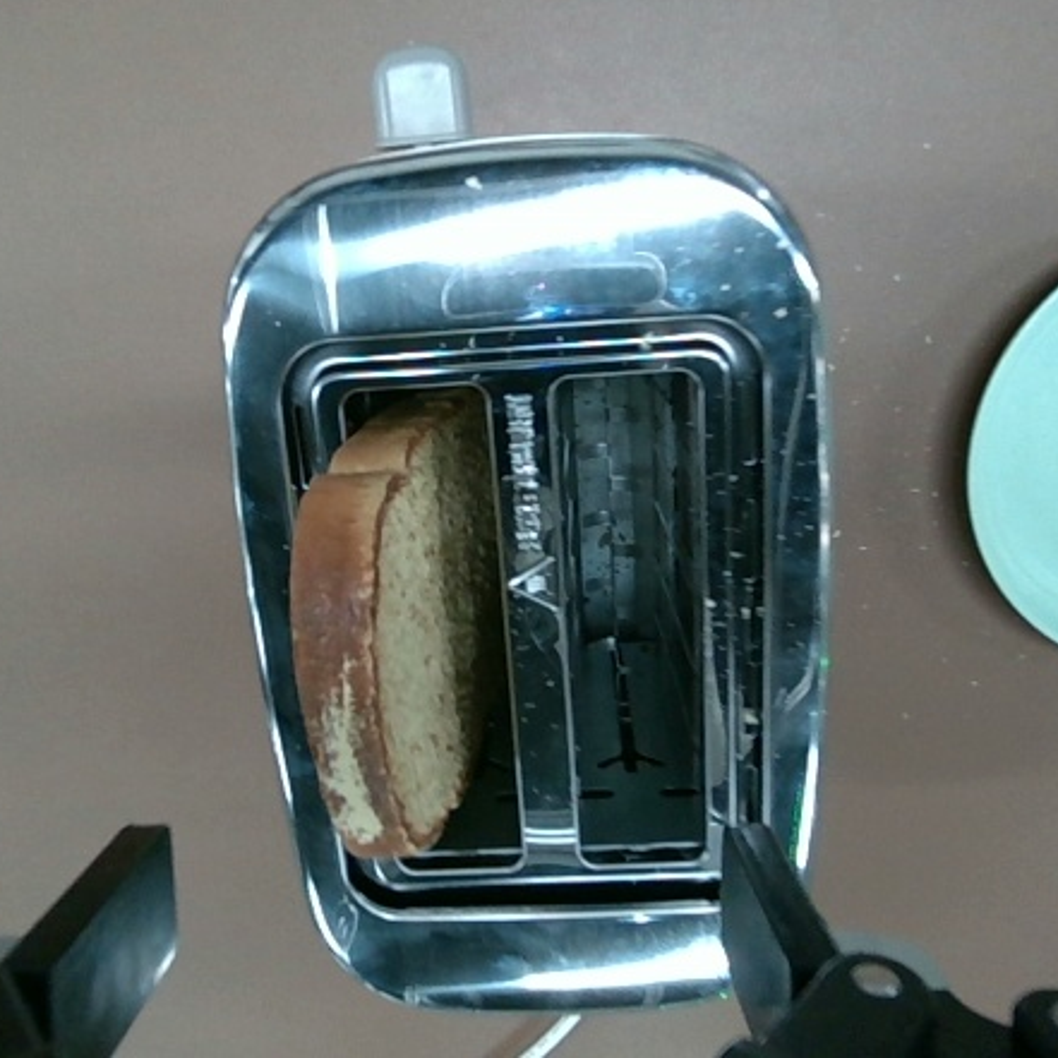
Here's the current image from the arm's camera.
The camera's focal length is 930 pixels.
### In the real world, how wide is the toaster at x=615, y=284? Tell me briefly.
About 0.150 m across.

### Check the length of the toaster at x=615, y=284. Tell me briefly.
around 0.245 m

